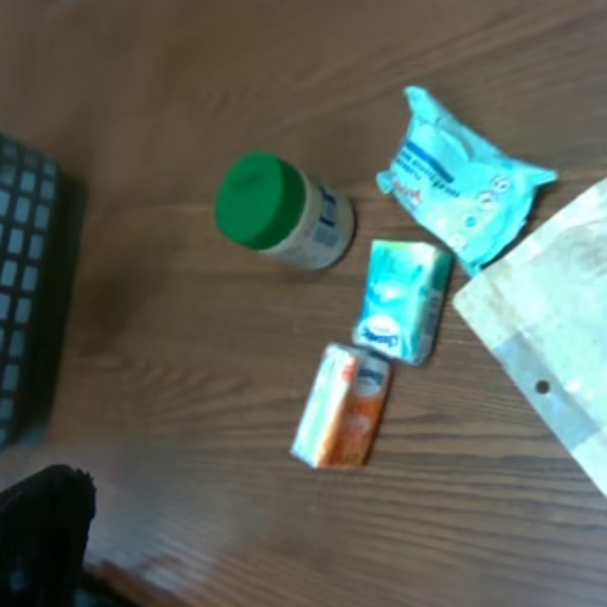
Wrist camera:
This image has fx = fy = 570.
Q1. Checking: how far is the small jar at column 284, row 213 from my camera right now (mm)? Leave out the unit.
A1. 376

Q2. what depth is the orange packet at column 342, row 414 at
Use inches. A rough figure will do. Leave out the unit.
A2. 14

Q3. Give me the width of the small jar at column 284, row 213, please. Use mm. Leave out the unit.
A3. 59

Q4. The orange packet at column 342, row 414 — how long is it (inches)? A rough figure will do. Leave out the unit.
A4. 3

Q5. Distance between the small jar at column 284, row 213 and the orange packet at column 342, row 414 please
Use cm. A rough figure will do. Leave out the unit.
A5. 13

